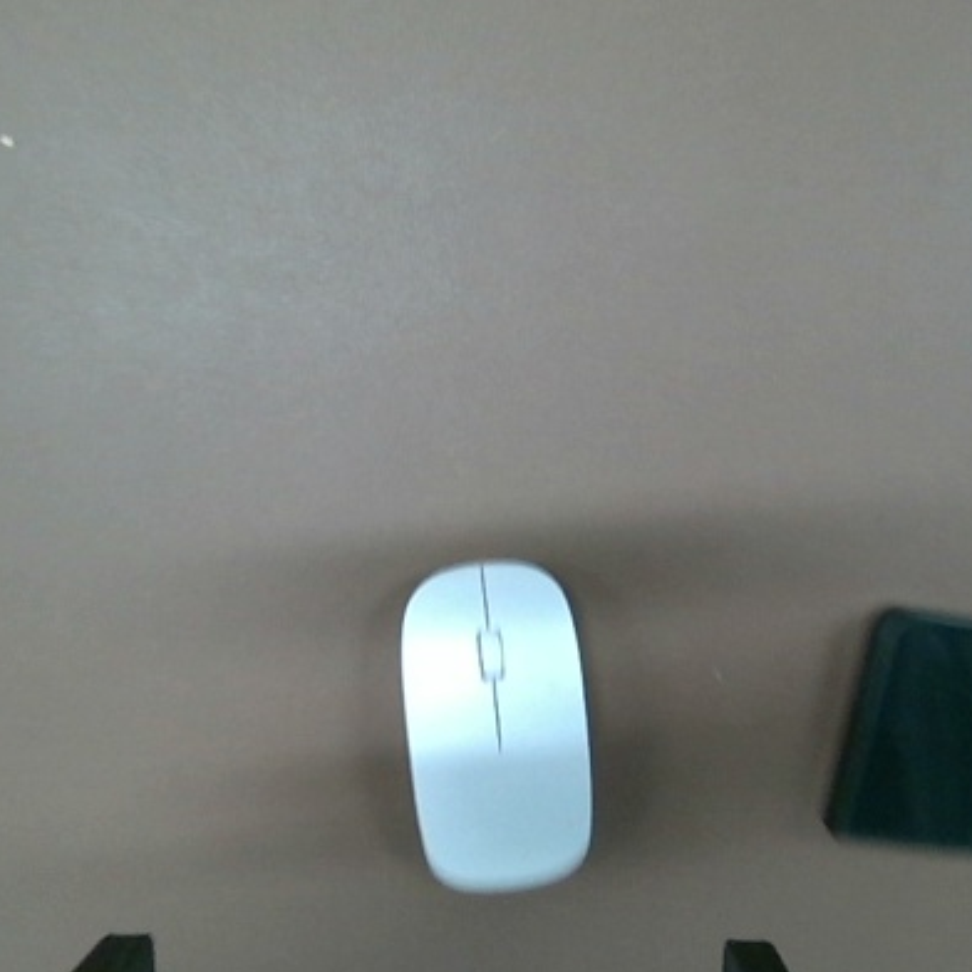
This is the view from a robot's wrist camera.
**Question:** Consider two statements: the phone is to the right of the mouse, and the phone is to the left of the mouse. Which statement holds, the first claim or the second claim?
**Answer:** the first claim

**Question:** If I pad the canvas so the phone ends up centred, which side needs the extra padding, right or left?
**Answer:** right

